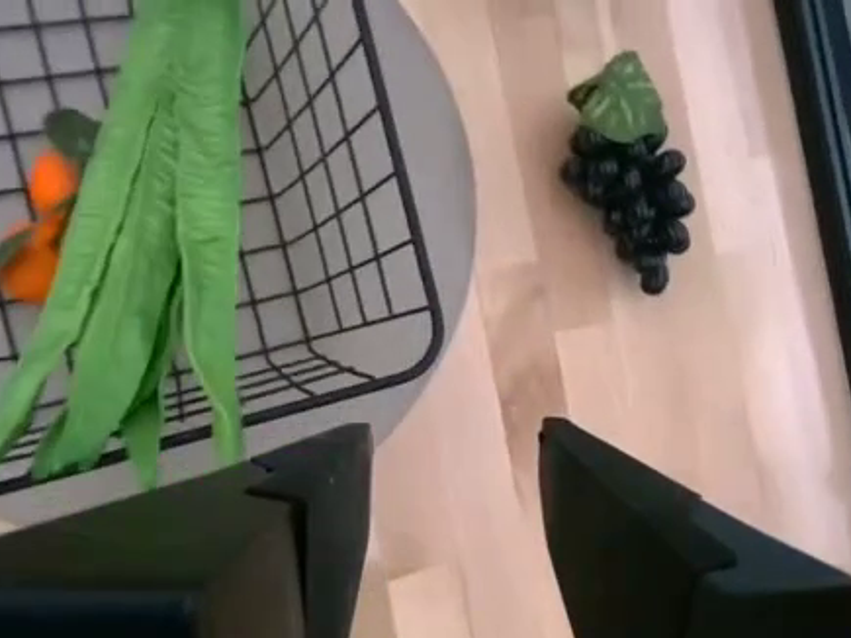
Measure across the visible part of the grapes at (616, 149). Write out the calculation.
Actual span: about 12.3 cm
Edge pixels: (583, 82), (670, 255)
Span in the image = sqrt((670 - 583)^2 + (255 - 82)^2) = 194 px
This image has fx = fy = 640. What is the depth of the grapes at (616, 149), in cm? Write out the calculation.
Distance = focal length * actual span / span in the image = 640 * 12.3 / 194 = 40.6 cm
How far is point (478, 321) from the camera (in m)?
0.403
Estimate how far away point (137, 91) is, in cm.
26.0
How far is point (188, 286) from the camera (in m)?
0.239
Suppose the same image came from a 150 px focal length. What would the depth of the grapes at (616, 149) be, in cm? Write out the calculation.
Distance = focal length * actual span / span in the image = 150 * 12.3 / 194 = 9.5 cm
